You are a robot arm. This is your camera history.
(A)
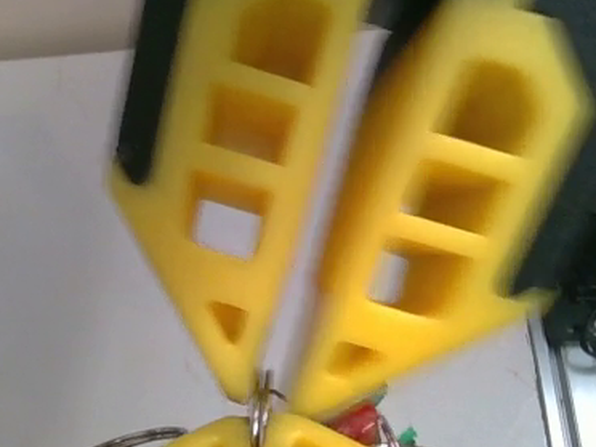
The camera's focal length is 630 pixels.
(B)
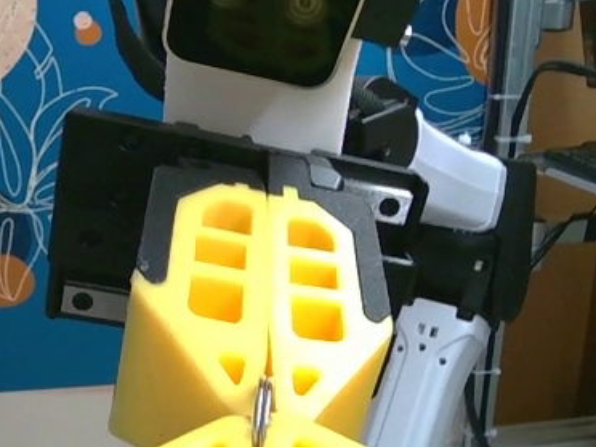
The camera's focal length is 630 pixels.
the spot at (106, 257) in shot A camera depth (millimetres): 580
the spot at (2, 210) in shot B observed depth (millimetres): 643
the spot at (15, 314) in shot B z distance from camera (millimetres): 673
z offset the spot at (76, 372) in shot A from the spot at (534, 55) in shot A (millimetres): 439
